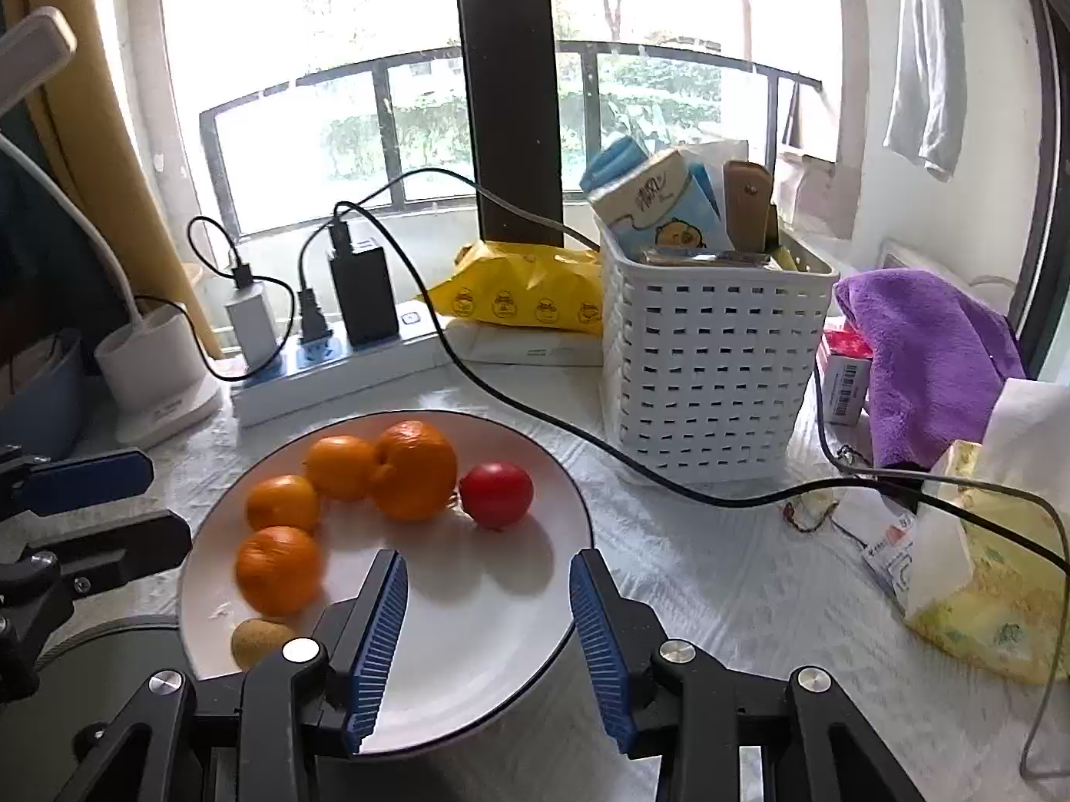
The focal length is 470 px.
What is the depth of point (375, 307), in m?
0.30
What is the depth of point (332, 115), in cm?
139.1
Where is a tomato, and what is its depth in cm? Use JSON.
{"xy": [496, 494], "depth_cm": 19.1}
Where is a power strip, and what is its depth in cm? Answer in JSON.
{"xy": [341, 373], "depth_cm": 31.0}
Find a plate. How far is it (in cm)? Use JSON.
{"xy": [495, 673], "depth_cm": 15.0}
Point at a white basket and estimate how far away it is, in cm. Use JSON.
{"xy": [710, 373], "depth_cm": 18.2}
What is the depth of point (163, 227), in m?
0.30
